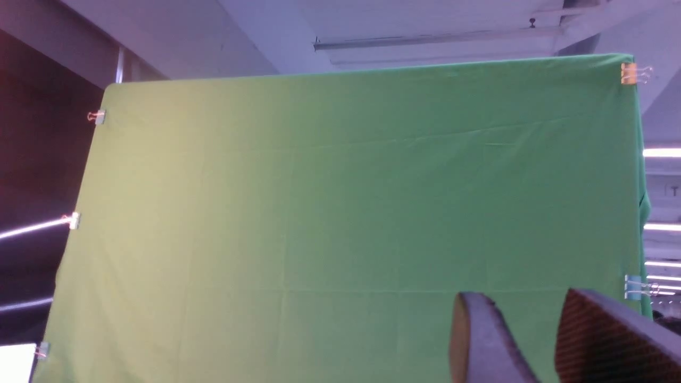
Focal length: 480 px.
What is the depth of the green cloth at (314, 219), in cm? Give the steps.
Physical size ≈ 78.3 cm
Opposite edges: (81, 221), (643, 217)
Apparent size = √((643 − 81)² + (221 − 217)²) = 562 px
Depth = focal length × physical size / apparent size = 480 × 78.3 / 562 = 66.9 cm
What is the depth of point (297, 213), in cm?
66.6
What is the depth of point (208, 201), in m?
0.704
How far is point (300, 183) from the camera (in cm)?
67.4
